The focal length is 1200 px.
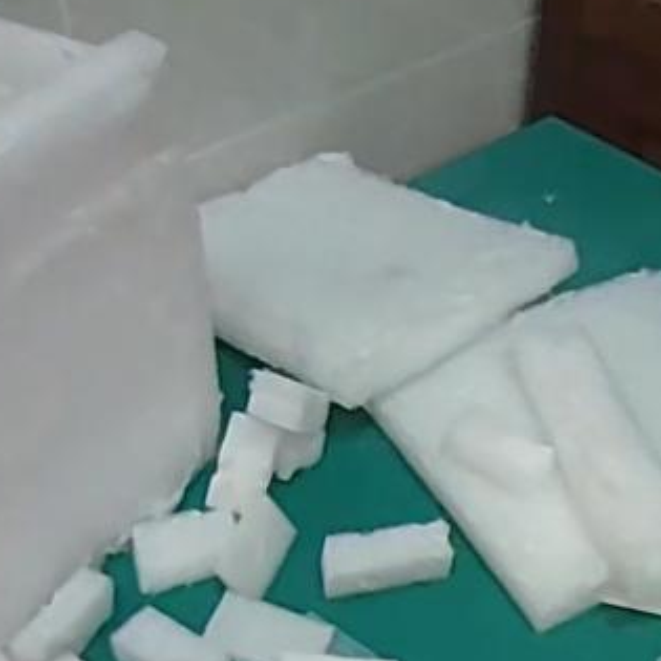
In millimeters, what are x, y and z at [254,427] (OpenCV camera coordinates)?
(-38, 49, 607)

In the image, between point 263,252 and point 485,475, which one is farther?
point 263,252

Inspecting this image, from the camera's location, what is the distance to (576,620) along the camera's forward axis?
55.1cm

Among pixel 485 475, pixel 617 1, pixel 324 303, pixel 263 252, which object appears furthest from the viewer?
pixel 617 1

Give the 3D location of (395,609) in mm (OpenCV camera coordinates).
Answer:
(31, 130, 552)

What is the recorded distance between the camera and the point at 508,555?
0.565m

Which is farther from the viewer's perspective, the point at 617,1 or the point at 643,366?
the point at 617,1

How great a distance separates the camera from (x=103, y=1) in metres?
0.693

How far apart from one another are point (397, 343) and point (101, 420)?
17.2 cm

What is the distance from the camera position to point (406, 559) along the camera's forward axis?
0.561 m

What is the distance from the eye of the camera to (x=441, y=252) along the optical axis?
70.6 centimetres

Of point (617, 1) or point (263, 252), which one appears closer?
point (263, 252)

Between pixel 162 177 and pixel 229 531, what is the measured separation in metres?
0.176

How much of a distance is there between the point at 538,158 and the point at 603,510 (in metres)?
0.405

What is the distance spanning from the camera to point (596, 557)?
0.554 m

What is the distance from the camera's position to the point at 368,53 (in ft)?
2.787

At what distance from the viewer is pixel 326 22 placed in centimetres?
80.9

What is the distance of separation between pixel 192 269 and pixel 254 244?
18.7 cm

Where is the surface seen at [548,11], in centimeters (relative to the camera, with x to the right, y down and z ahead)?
(17.0, -24.7, 92.6)

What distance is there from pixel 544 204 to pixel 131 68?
1.327 feet

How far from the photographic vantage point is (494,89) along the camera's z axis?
951mm

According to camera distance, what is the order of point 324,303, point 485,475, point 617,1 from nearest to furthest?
1. point 485,475
2. point 324,303
3. point 617,1

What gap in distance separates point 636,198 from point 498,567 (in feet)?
1.195
